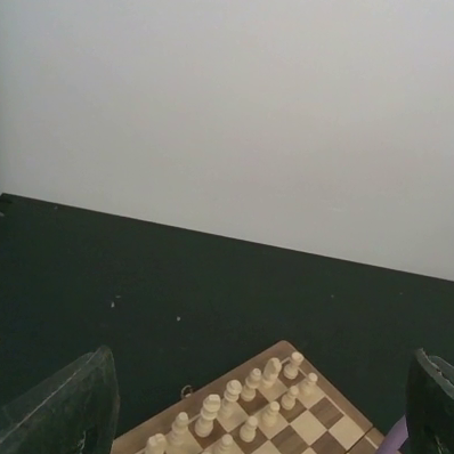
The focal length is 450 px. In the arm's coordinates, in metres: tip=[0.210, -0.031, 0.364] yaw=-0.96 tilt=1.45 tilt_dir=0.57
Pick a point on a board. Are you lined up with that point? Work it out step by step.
Board: pixel (321, 444)
Going straight down, the gripper lands: below the picture
Error right in the picture ≈ 0.155 m
Error up in the picture ≈ 0.200 m
Picture right, in the arm's axes = (cos(yaw), sin(yaw)) = (cos(-0.96), sin(-0.96)) = (0.574, -0.819)
Picture up, in the arm's axes = (-sin(yaw), cos(yaw)) = (0.819, 0.574)
Move = error right × picture right + error up × picture up = 0.155 × (0.574, -0.819) + 0.200 × (0.819, 0.574) = (0.253, -0.012) m
New position = tip + move = (0.210, -0.031) + (0.253, -0.012) = (0.463, -0.043) m
Distance to move = √(0.253² + (-0.012)²) = 0.253 m
Lined up (within 0.02 m)? 0.253 ≥ 0.02, so no
